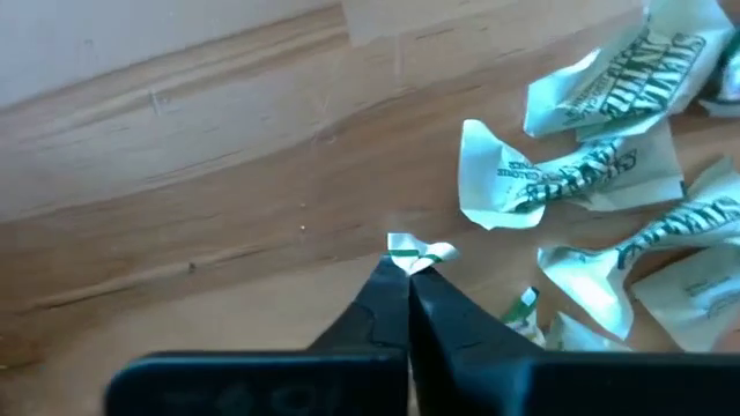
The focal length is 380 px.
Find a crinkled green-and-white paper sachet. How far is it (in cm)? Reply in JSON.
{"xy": [620, 173], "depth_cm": 9.5}
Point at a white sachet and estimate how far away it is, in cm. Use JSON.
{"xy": [689, 294], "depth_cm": 10.7}
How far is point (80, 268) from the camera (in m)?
0.110
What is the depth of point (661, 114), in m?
0.086
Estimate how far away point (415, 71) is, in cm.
9.5
